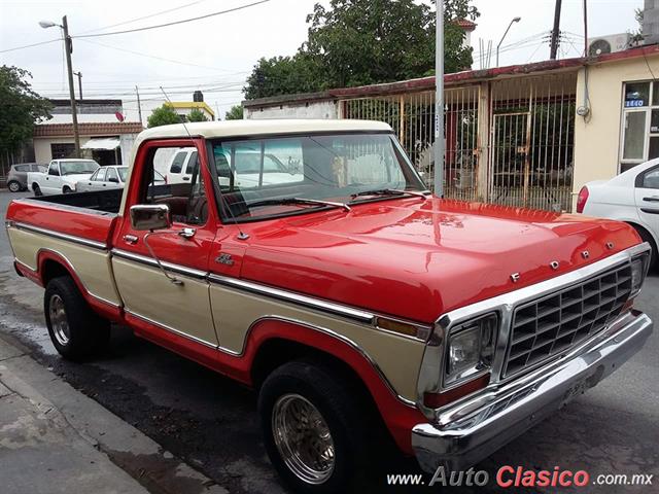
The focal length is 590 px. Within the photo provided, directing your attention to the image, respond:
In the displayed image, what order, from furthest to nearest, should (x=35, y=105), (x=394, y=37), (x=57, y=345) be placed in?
(x=35, y=105)
(x=394, y=37)
(x=57, y=345)

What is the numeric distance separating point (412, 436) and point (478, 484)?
1034mm

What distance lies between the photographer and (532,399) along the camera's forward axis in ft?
8.30

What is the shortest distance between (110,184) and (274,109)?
5453mm

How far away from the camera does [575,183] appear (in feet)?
40.2

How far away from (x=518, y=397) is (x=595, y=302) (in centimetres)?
85

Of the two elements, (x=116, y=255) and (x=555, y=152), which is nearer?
(x=116, y=255)

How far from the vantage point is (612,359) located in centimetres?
306

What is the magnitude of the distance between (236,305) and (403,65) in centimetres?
1952

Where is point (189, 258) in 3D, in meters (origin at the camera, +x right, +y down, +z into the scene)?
(-0.83, 0.07, 3.50)

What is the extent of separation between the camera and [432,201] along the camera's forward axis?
413 cm

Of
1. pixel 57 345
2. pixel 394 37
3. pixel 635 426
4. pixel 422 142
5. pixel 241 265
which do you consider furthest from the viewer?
pixel 394 37

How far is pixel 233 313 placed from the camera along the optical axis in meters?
3.21

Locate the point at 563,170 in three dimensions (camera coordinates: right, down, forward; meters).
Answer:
(5.21, -1.71, 13.09)

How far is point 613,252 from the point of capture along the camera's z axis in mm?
3193

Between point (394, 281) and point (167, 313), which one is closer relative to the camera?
point (394, 281)

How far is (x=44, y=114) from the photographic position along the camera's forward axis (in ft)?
118

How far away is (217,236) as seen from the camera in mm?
3375

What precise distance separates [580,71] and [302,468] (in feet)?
36.3

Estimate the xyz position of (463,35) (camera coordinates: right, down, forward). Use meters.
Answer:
(4.98, -7.85, 21.83)

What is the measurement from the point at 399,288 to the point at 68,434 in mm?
2617

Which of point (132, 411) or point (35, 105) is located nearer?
point (132, 411)

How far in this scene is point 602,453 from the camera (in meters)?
3.39
